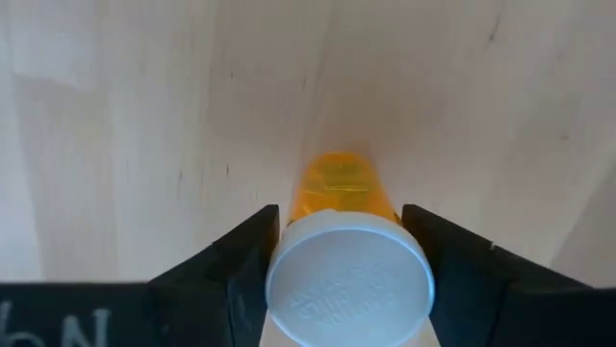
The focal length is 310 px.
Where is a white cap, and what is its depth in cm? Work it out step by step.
Position in the image: (349, 284)
Edges: (268, 278), (432, 278)
Size in pixels = 432 - 268 = 164 px
Physical size: about 4.1 cm
Depth = focal length * physical size / size in pixels = 310 * 4.1 / 164 = 7.8 cm
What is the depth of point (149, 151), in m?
0.154
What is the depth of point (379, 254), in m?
0.075
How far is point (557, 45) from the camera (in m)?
0.127
